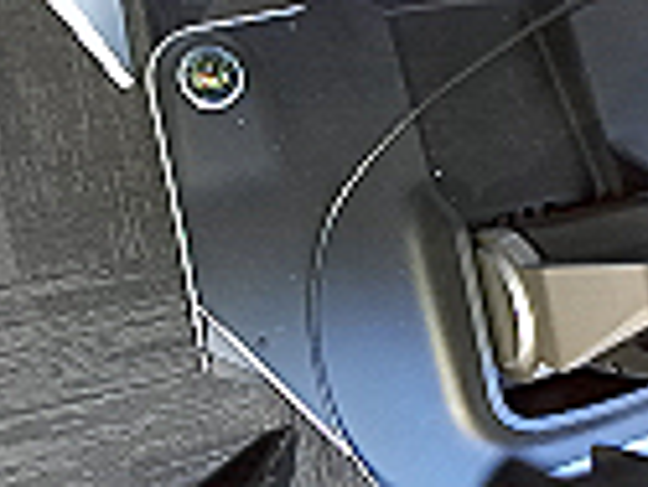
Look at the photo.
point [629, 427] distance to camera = 16.3 inches
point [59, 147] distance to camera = 25.9 inches
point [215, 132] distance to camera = 16.2 inches
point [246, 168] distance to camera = 16.2 inches
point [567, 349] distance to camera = 11.7 inches
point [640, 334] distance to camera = 10.4 inches
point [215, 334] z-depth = 15.5 inches
